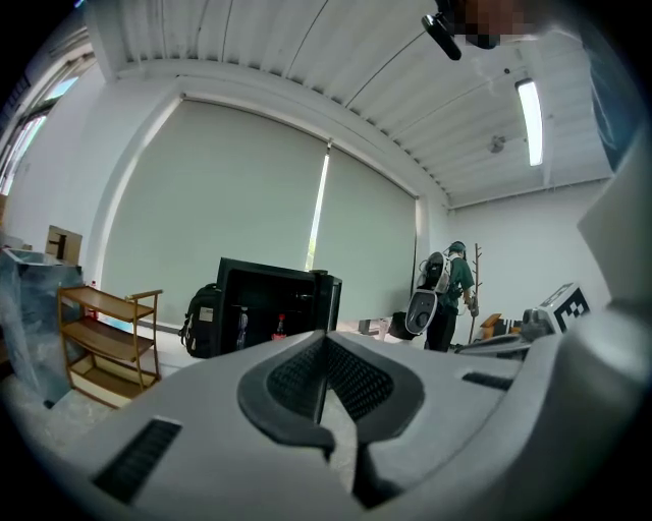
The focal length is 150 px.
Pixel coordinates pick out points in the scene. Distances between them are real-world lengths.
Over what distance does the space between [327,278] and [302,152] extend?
57.87 inches

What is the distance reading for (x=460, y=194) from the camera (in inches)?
96.69

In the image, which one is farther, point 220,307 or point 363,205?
point 363,205

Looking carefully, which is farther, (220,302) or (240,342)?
(240,342)

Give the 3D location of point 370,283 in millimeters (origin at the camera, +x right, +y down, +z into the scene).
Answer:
(527, 293, 1744)

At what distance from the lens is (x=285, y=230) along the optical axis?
1.293m

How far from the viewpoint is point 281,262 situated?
1.271 metres

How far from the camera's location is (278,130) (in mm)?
1281

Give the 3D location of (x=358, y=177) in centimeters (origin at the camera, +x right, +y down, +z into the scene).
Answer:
(40.5, -100.4, 174.5)

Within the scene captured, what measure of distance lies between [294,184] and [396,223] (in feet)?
4.980

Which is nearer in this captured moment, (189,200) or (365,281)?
(189,200)

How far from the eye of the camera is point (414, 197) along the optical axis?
241.7 centimetres

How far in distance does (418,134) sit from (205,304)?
9.452 feet

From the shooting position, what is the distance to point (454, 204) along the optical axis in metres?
2.579

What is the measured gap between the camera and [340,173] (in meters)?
1.618

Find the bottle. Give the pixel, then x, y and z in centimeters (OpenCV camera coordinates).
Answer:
(279, 328), at (-24.2, 37.1, 75.5)

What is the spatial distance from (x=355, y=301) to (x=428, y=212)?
6.575ft

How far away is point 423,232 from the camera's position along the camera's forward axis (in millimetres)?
2276
